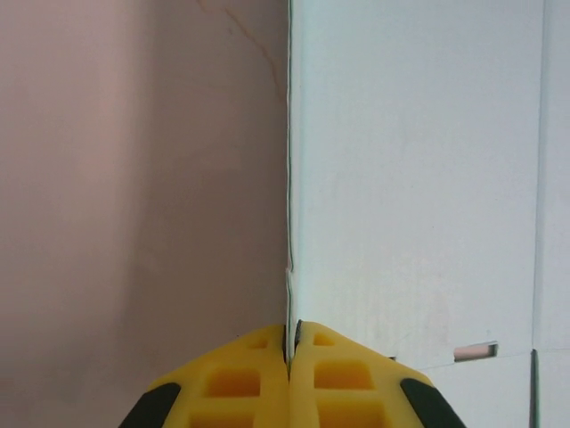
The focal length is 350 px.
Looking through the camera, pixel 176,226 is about 10.9 cm away.
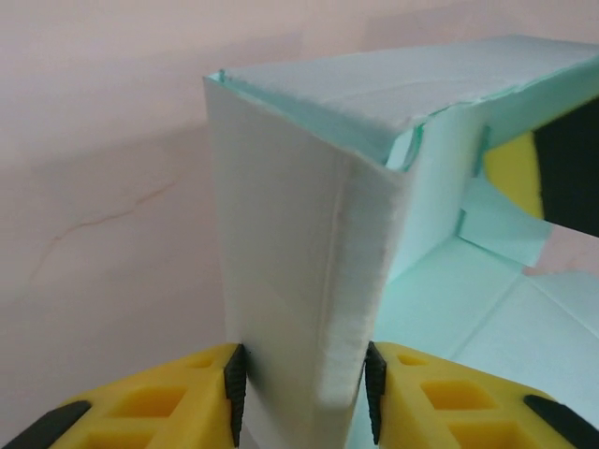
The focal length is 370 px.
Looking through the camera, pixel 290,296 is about 7.4 cm away.
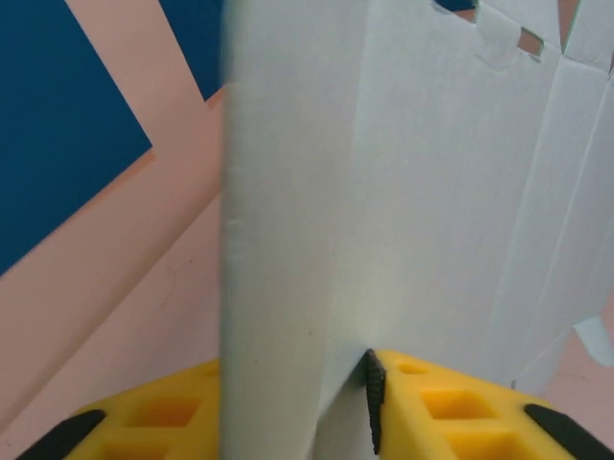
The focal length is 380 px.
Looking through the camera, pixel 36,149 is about 39.9 cm away.
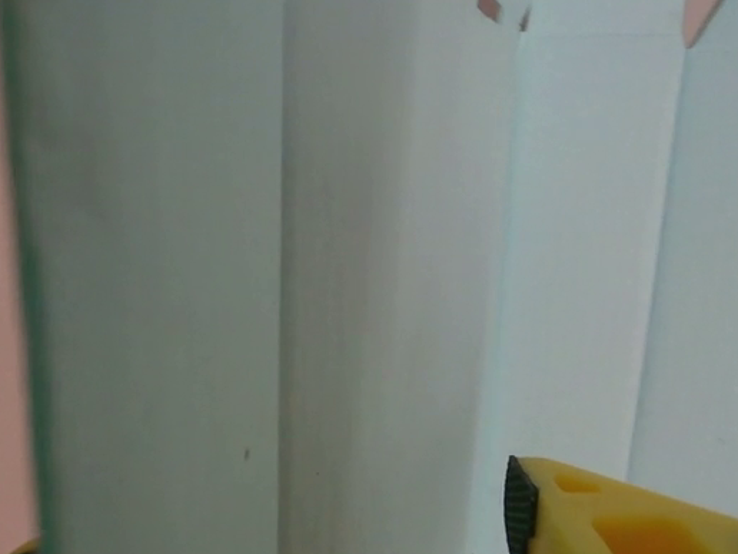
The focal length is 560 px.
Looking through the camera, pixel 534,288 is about 15.3 cm away.
